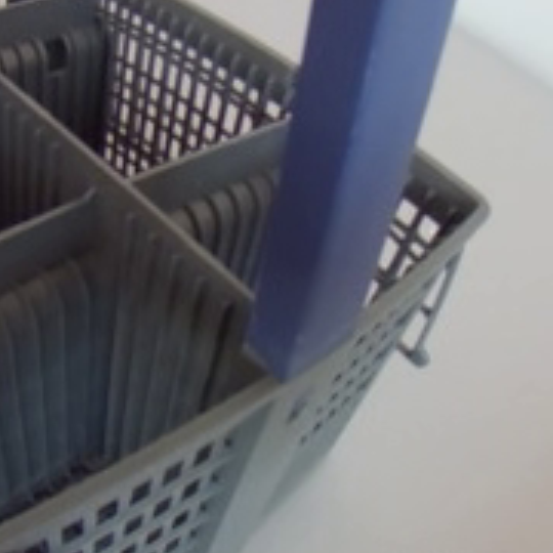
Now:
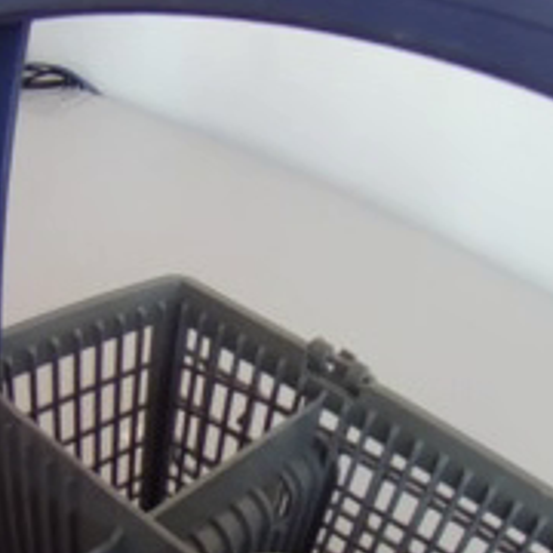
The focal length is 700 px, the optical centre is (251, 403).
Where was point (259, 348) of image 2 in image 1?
out of view
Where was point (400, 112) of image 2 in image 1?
out of view
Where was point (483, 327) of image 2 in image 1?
hidden
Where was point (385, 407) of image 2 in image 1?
out of view
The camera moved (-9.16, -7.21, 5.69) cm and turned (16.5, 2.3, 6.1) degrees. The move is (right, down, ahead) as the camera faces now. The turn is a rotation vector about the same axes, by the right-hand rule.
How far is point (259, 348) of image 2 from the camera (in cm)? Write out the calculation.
Same point in image 1: out of view, so can't triangulate
Depth by eye ≈ 19.1 cm
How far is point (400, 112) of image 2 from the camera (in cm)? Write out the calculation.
Same point in image 1: out of view, so can't triangulate
Depth by eye ≈ 58.0 cm
